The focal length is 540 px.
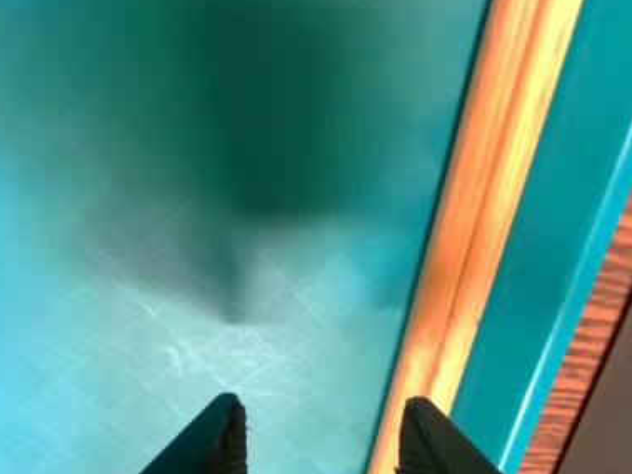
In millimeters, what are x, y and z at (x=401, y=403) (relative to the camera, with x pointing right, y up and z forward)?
(20, -38, 124)

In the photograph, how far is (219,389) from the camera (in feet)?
0.396

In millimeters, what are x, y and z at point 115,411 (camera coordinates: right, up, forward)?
(-44, -39, 120)

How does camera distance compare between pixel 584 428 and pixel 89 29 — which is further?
pixel 584 428

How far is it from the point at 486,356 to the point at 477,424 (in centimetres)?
1.7

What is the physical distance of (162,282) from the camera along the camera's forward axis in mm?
109

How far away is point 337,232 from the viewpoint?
10.8 centimetres

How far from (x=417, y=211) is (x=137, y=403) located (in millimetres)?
74

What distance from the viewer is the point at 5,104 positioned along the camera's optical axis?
93 millimetres

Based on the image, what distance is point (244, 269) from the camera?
0.109 metres

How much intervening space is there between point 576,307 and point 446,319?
0.026 m

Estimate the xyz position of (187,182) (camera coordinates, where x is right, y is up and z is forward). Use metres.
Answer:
(-0.024, 0.010, 0.101)

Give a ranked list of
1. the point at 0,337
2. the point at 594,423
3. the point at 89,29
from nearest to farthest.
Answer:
the point at 89,29
the point at 0,337
the point at 594,423

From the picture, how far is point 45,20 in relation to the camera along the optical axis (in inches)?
3.47

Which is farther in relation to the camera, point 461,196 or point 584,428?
point 584,428

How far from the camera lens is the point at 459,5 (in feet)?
0.302

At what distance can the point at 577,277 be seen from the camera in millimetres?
101

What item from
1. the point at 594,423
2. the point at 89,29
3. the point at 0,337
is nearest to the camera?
the point at 89,29

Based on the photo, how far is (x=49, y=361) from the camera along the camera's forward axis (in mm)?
114

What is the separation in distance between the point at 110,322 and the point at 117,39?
0.183 ft

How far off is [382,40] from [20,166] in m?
0.068

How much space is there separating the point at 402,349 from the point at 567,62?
66 mm
